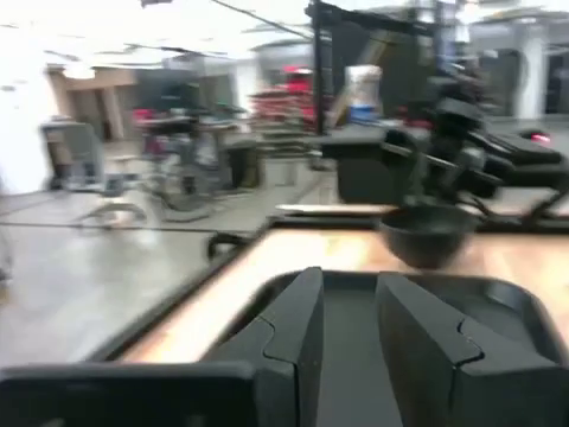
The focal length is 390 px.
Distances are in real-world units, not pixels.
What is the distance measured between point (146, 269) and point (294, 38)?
352.4 cm

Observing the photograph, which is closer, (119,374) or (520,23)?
(119,374)

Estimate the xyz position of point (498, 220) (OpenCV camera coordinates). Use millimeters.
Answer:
(399, 12, 683)

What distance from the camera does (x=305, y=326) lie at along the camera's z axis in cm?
7.0

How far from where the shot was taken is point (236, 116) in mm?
4568

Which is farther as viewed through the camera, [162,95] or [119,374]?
[162,95]

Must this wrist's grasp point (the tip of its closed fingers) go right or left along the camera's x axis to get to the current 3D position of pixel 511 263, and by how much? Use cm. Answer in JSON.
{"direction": "right", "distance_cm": 33.1}

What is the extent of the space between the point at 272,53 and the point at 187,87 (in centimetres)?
129.2

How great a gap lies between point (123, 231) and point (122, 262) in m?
0.85

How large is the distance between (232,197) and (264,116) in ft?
4.59

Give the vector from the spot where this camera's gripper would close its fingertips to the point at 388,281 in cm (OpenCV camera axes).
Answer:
(0.7, -0.3, -1.4)

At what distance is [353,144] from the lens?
108.2 centimetres

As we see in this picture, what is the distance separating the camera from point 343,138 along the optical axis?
1117mm

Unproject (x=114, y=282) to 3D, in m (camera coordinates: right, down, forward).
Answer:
(-1.130, 0.464, 2.653)

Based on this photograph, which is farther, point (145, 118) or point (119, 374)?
point (145, 118)

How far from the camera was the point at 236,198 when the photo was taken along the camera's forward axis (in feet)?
13.95

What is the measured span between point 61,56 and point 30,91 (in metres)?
0.58

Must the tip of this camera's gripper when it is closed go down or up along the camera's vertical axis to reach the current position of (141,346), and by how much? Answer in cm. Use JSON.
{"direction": "down", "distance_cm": 14.0}

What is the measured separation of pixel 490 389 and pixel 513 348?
0.02 metres

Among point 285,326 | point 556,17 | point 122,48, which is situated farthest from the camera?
point 122,48

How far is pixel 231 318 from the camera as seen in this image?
0.51m

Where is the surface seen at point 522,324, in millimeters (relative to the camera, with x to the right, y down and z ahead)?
(275, 129, 419)

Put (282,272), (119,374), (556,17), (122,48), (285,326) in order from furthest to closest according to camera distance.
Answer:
(122,48) → (556,17) → (282,272) → (285,326) → (119,374)

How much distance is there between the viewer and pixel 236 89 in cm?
505.8

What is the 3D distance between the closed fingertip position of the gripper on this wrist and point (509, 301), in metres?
0.45

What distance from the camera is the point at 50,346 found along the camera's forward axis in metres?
2.01

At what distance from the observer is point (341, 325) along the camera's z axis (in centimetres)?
46.7
